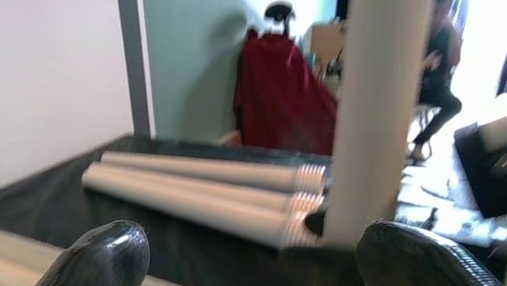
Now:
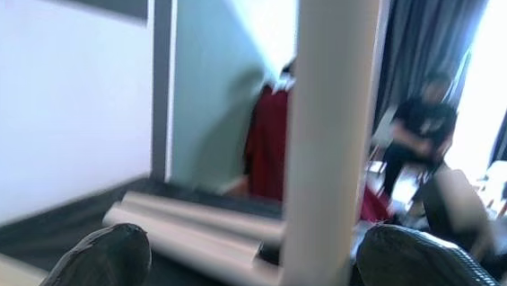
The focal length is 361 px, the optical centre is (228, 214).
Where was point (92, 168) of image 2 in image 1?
[69, 131]
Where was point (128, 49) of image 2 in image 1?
[89, 0]
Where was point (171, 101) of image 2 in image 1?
[146, 54]
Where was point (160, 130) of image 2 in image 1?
[137, 87]
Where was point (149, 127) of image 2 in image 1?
[125, 84]
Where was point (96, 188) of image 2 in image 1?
[76, 151]
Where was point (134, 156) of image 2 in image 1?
[112, 116]
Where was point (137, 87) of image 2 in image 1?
[106, 42]
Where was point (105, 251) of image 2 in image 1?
on the gripper
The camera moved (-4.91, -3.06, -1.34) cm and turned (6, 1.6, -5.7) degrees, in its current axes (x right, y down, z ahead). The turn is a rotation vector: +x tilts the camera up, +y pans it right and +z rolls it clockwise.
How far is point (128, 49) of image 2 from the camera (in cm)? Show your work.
In image 1: (89, 0)
Lens distortion: too large to triangulate
Depth ~ 80.5 cm
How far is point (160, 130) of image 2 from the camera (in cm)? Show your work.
In image 1: (137, 87)
Lens distortion: small
Without the rotation = (137, 87) rotated by (-6, -1.6, 5.7) degrees = (140, 119)
Disparity in x = 140 - 160 = -20 px
Pixels from centre = 140 - 228 = -88 px
Depth = (focal length * move right - pixels from centre * move ahead) / disparity = (361 * (-4.91) - (-88) * (-1.34)) / (-20) = (-1772.51 - 117.92) / (-20) = -1890.43 / (-20) = 94.5 cm
